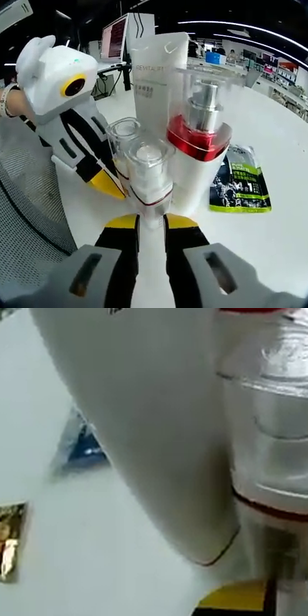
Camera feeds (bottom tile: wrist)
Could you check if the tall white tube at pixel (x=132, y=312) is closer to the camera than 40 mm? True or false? false
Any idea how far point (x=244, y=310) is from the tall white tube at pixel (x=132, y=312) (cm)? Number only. 4.1
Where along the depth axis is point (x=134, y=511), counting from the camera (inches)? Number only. 7.5
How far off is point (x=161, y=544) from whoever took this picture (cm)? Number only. 16.9
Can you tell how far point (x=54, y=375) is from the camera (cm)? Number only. 36.4
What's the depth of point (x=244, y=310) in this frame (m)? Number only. 0.077
